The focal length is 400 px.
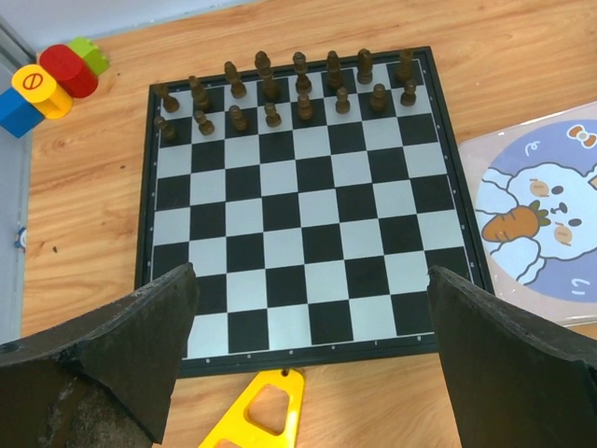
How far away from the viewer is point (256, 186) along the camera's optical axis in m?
0.40

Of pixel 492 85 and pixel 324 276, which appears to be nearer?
pixel 324 276

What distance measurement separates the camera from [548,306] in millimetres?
319

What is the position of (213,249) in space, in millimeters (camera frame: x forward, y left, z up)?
(375, 78, -24)

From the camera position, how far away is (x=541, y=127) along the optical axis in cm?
36.2

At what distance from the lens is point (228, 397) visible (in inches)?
13.55

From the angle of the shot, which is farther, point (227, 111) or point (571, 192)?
point (227, 111)

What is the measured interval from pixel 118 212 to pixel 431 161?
0.32m

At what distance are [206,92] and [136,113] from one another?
100mm

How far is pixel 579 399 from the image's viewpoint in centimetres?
6.4

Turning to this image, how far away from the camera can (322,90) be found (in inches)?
16.90

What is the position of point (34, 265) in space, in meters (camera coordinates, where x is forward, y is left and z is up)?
(0.414, 0.266, -0.042)

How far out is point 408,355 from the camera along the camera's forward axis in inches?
12.64

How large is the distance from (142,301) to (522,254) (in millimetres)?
330

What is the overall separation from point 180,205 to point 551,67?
42.5 cm

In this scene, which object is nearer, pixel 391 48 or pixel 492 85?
pixel 492 85

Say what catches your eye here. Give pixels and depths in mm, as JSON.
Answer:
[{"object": "board", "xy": [305, 224], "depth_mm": 373}]

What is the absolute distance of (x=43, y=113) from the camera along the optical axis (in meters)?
0.48
